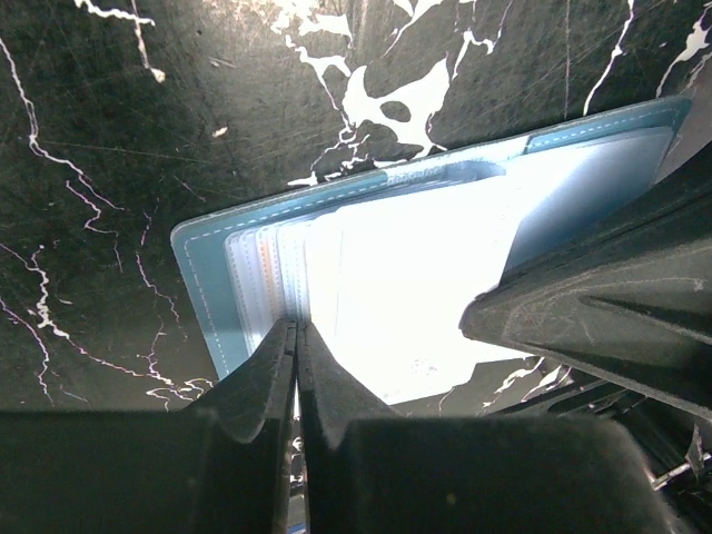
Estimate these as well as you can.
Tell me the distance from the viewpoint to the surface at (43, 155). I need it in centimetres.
8.8 cm

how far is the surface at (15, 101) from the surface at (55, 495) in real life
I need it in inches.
3.1 in

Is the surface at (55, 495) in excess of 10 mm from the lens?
yes

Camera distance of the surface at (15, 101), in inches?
3.1 in

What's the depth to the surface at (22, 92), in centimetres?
7.9 cm

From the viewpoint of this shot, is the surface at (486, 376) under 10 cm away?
no

